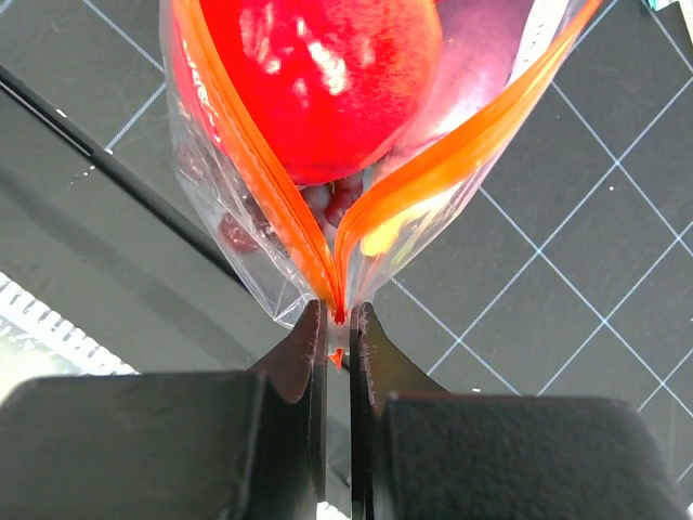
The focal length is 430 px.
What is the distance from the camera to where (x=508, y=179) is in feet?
1.200

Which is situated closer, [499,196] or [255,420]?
[255,420]

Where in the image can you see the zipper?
(255, 163)

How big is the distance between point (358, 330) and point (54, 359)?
31.3cm

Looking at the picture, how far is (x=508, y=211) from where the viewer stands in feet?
1.215

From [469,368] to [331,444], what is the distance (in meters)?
0.141

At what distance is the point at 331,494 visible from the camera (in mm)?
379

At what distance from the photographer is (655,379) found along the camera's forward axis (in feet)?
1.406

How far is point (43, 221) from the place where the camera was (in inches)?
11.93

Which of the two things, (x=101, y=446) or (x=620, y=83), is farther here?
(x=620, y=83)

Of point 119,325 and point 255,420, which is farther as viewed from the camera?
point 119,325

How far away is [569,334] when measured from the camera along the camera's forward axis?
40.2cm

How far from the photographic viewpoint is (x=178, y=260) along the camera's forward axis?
32.6cm

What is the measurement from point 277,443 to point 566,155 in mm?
396

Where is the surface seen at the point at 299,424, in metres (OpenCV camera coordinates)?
(-0.007, 0.025, 0.065)

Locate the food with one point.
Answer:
(314, 76)

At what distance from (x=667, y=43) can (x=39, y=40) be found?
50.3cm

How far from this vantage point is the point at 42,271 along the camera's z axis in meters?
0.308

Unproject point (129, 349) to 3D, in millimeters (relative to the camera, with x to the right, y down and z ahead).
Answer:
(-171, 70, 328)
